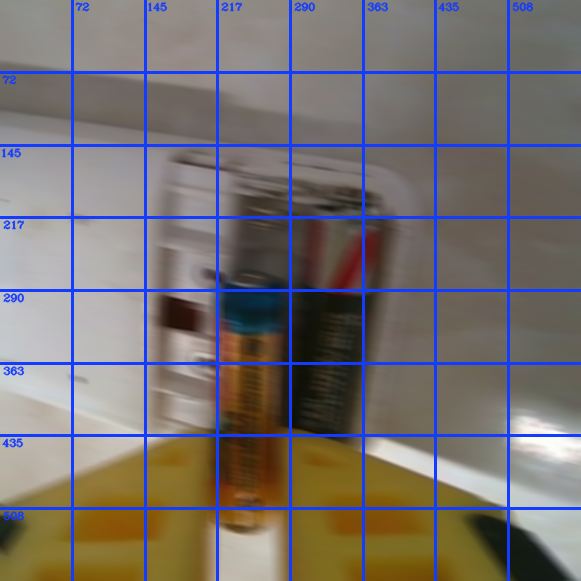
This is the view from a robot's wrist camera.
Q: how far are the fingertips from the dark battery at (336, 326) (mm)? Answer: 29 mm
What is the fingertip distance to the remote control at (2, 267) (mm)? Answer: 52 mm
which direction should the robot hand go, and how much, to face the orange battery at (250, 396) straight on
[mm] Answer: right 1 mm; up 15 mm
